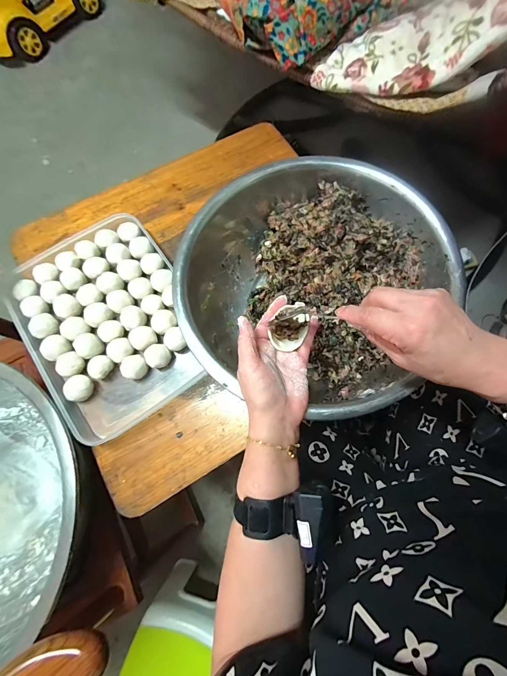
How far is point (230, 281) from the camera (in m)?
0.413
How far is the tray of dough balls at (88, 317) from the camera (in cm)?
51.2
